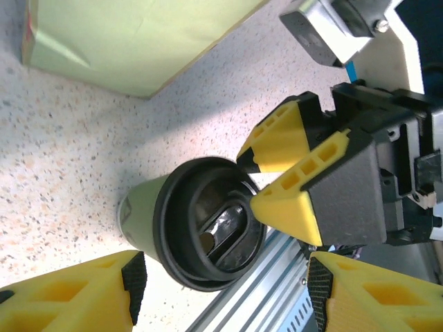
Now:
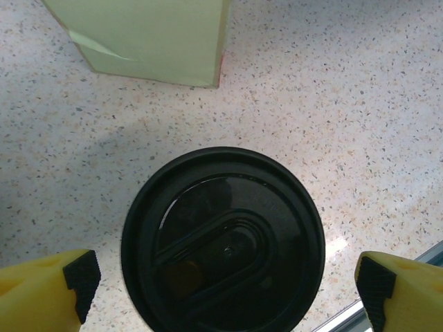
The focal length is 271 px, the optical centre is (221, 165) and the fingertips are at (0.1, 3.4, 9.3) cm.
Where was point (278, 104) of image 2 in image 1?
[194, 118]
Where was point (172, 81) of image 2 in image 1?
[111, 89]
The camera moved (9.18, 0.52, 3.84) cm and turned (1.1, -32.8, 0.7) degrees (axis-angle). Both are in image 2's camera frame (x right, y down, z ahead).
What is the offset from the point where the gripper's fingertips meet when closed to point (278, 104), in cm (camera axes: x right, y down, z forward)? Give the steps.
Match in image 1: (194, 118)
Lens distortion: small
With the camera's turn undone = (194, 118) rotated by (-1.1, 32.8, -0.7) degrees = (359, 118)
Disparity in x = 359 - 278 = 81 px
Pixels from centre = 359 - 221 = 138 px
Depth = (focal length · move right - pixels from centre · move ahead) / disparity = (271 · 9.18 - 138 · 3.84) / 81 = (2487.78 - 529.92) / 81 = 1957.86 / 81 = 24.2 cm
Right of the camera = (x - centre x) · depth / focal length = (278 - 221) · 24.2 / 271 = 5.1 cm
Down from the camera = (y - centre y) · depth / focal length = (104 - 165) · 24.2 / 271 = -5.4 cm
From the fingertips = (right, down, depth) - fingertips = (5.1, -5.4, 24.2) - (0.1, 3.4, 9.3) = (5.0, -8.8, 14.9) cm
Is that point where the fingertips would close? no
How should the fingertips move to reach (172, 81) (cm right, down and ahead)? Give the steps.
Match in image 1: (111, 89)
Lens distortion: small
With the camera's turn undone = (111, 89) rotated by (-1.1, 32.8, -0.7) degrees = (272, 99)
Disparity in x = 272 - 172 = 100 px
Pixels from centre = 272 - 221 = 51 px
Depth = (focal length · move right - pixels from centre · move ahead) / disparity = (271 · 9.18 - 51 · 3.84) / 100 = (2487.78 - 195.84) / 100 = 2291.94 / 100 = 22.9 cm
Right of the camera = (x - centre x) · depth / focal length = (172 - 221) · 22.9 / 271 = -4.1 cm
Down from the camera = (y - centre y) · depth / focal length = (81 - 165) · 22.9 / 271 = -7.1 cm
From the fingertips = (right, down, depth) - fingertips = (-4.1, -7.1, 22.9) - (0.1, 3.4, 9.3) = (-4.2, -10.5, 13.6) cm
Is that point where the fingertips would close? no
